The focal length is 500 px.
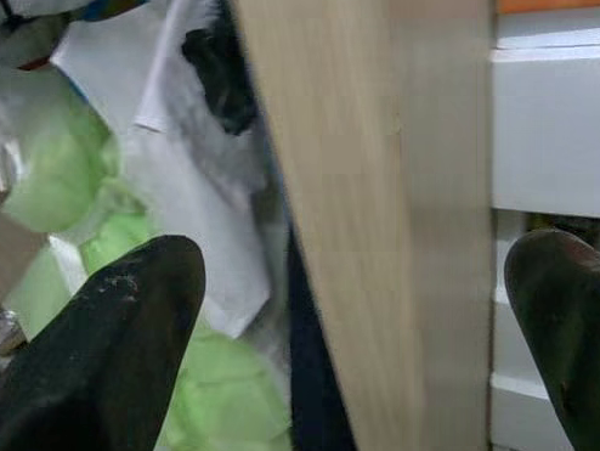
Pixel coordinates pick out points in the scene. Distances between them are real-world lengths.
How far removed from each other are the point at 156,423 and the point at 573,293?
0.225 feet

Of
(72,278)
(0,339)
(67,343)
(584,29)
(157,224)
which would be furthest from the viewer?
(0,339)

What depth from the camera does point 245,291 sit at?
0.445m

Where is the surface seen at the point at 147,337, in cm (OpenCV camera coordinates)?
(-2.2, 1.6, 7.2)

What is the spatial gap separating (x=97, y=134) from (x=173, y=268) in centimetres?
49.9

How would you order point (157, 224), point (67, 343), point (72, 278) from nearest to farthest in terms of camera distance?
point (67, 343)
point (157, 224)
point (72, 278)

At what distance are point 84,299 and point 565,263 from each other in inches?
2.99

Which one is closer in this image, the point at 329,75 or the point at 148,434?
the point at 148,434

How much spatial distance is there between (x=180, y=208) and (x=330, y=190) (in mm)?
276

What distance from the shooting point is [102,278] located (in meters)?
0.075

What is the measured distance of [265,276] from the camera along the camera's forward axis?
461 millimetres

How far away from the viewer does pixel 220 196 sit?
420 millimetres

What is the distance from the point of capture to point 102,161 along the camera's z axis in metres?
0.545

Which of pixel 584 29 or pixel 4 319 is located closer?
pixel 584 29

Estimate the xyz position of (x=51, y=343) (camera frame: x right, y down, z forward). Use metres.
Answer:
(-0.031, 0.015, 0.063)

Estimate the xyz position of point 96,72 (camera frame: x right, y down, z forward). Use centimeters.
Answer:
(-17.9, -13.5, 44.7)

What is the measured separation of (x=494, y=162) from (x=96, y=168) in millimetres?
408

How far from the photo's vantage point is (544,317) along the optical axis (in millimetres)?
84

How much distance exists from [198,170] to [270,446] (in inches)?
16.51

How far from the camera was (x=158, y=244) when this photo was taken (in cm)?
9.0

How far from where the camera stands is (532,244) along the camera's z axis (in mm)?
94

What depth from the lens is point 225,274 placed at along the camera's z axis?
436mm

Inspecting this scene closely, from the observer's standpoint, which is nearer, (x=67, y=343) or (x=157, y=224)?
(x=67, y=343)
